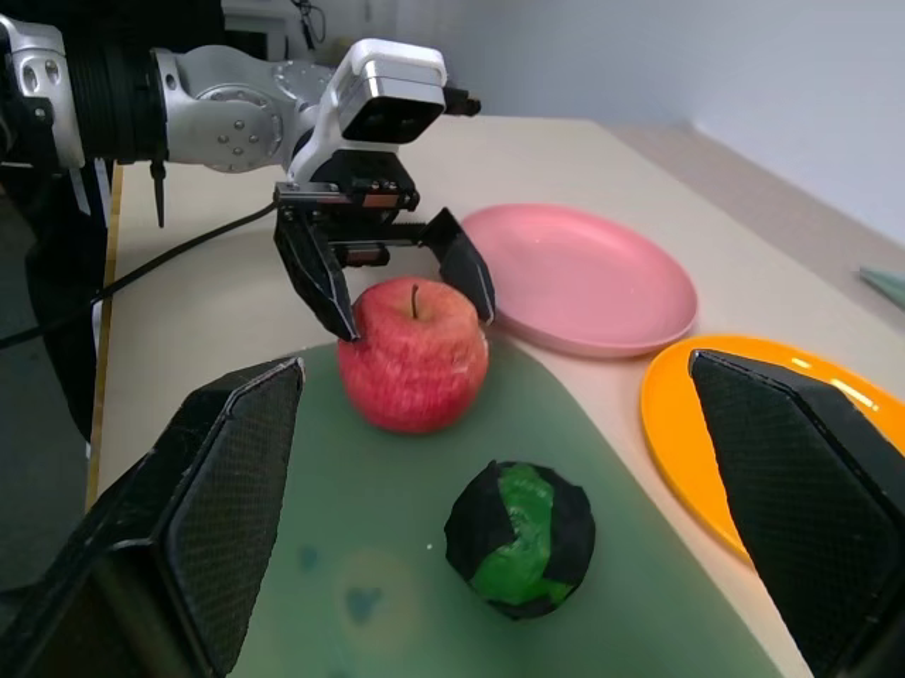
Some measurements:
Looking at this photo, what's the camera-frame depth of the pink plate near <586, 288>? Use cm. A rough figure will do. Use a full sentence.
From where the picture was taken, the pink plate near <586, 288> is about 45 cm away.
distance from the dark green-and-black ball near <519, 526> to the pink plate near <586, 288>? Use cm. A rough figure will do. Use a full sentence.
In the real scene, the dark green-and-black ball near <519, 526> and the pink plate near <586, 288> are separated by 28 cm, point to point.
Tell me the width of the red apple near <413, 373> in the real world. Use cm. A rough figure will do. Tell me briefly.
The red apple near <413, 373> has a width of 7 cm.
